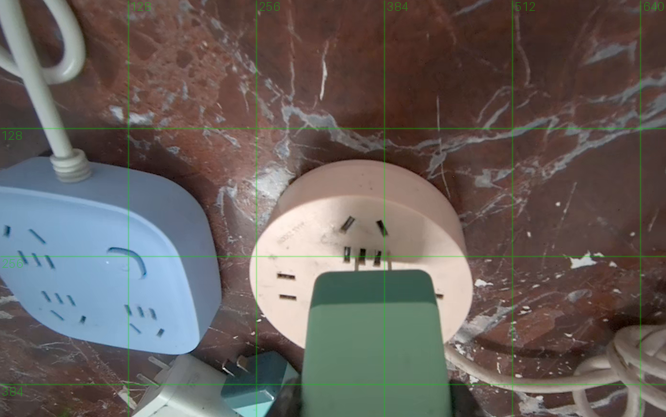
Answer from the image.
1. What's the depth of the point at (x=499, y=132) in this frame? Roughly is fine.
12 centimeters
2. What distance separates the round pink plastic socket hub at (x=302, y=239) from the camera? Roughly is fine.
13 centimeters
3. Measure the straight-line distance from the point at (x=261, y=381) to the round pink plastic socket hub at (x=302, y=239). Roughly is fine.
13 centimeters
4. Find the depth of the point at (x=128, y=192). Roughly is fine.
15 centimeters
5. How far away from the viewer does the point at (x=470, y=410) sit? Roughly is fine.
7 centimeters
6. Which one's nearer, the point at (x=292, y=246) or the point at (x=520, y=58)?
the point at (x=520, y=58)
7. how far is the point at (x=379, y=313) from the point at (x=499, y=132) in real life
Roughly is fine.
8 centimeters
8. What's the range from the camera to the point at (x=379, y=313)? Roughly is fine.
10 centimeters
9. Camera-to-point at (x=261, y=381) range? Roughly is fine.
21 centimeters
